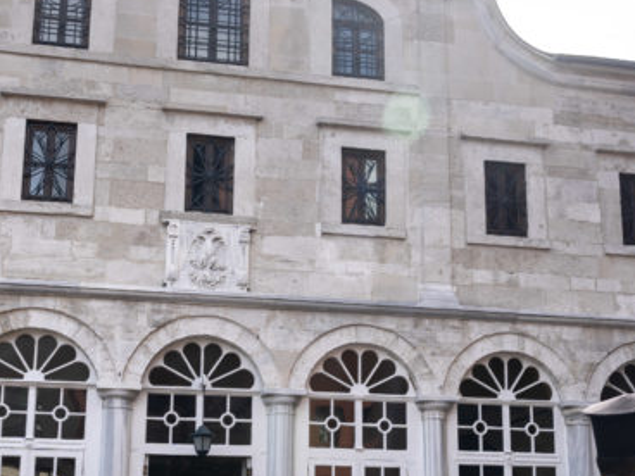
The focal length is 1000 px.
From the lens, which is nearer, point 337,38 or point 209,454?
point 209,454

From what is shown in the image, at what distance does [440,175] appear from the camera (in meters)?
17.1

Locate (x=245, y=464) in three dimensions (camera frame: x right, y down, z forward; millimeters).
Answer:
(-1106, 3503, 15198)

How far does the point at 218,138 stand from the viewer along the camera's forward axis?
16.6 metres

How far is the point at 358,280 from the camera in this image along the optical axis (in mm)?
16183

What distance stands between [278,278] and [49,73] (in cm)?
491

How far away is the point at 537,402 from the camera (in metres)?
16.2

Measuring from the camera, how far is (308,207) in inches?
646

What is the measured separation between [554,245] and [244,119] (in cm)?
567

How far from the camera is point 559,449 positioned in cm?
1615

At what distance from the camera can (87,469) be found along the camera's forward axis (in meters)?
14.4

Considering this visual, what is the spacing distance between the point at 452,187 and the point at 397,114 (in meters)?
1.57

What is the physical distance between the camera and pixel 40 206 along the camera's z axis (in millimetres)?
15404

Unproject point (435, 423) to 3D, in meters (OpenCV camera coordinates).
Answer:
(1.86, 2.92, 15.59)

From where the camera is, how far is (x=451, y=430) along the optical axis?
15.7 metres

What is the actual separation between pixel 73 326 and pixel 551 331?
7.71 m

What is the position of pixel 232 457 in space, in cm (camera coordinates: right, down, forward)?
(-132, 340, 1520)

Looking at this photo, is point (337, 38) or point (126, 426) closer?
point (126, 426)

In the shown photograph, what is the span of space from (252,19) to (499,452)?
832cm

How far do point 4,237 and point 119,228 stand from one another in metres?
1.73
